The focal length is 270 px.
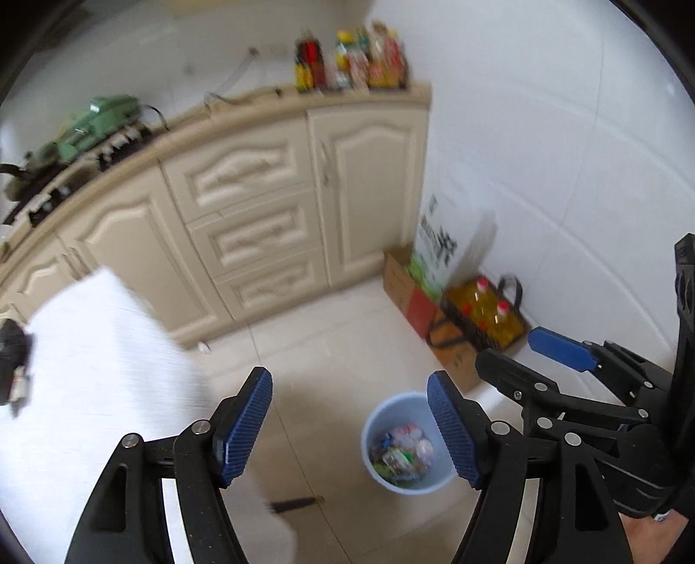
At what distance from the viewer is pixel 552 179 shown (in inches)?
20.63

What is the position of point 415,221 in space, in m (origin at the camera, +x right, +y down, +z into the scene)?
(0.276, -0.314, 1.081)

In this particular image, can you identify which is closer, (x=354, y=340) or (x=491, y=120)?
(x=491, y=120)

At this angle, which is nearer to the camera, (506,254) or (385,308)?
(506,254)

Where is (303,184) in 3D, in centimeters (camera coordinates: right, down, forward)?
(-12.9, -33.9, 76.6)

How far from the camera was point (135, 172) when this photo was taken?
492mm

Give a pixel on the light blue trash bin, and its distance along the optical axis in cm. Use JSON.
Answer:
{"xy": [401, 442], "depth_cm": 80.7}

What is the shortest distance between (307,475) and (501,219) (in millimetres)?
1037

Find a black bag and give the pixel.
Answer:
(11, 355)

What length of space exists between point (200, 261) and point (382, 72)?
2.828 feet

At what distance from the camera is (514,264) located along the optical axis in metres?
0.773

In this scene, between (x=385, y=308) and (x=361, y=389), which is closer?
(x=361, y=389)

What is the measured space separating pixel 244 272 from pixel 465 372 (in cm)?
85.1

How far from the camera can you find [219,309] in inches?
36.90

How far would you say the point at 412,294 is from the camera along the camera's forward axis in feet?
3.598

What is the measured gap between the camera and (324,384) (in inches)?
39.53

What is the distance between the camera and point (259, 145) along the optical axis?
2.045 feet

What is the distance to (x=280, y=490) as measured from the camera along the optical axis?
2.400 ft

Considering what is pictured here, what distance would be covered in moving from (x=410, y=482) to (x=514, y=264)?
30.31 inches

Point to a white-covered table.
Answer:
(87, 369)
